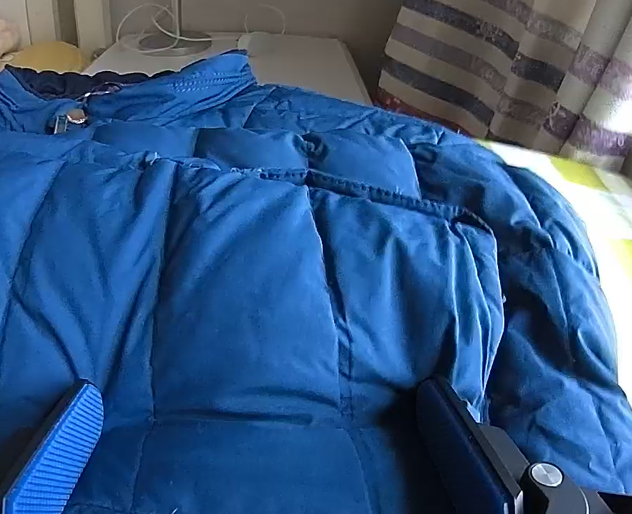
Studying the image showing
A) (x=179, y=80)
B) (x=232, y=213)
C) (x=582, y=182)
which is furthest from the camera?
(x=582, y=182)

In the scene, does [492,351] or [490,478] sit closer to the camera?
[490,478]

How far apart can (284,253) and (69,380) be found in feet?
0.228

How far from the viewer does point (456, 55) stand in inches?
24.55

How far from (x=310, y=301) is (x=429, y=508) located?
63 millimetres

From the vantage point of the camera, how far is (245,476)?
0.305ft

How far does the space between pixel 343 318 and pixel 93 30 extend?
0.968 meters

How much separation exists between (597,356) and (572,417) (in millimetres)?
28

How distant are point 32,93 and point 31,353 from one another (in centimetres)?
23.1

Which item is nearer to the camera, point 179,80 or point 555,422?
point 555,422

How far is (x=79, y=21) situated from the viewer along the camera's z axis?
75.4 centimetres

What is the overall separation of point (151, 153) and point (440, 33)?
2.044ft

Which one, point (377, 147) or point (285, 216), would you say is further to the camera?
point (377, 147)

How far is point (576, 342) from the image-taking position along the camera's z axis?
0.128 meters

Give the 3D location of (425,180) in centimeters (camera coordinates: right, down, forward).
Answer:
(4.8, -3.3, 18.6)

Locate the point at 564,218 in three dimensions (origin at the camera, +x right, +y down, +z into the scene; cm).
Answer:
(11.0, -1.8, 17.0)

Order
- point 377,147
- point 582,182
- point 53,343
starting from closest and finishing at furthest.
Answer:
1. point 53,343
2. point 377,147
3. point 582,182

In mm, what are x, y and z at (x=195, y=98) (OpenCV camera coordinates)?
(-67, -92, 233)

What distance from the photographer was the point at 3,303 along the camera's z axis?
0.332 ft

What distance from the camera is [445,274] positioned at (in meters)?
0.123

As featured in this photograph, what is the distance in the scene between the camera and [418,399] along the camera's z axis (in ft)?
0.362

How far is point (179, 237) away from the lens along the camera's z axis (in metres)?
0.123

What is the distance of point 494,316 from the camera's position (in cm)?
12.1
